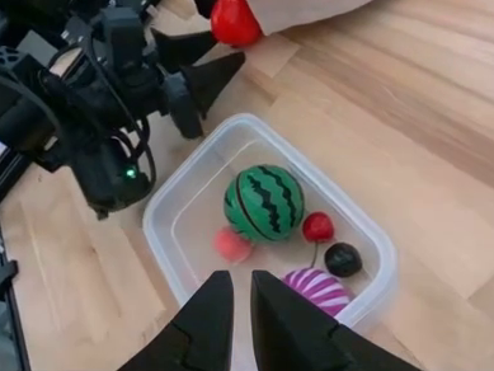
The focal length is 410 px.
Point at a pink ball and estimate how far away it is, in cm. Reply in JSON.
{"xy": [233, 247], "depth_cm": 34.3}
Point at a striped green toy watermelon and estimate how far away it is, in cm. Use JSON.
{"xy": [264, 207], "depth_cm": 29.4}
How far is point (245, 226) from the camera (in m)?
0.303
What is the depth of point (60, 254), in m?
0.536
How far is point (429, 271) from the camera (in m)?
0.272
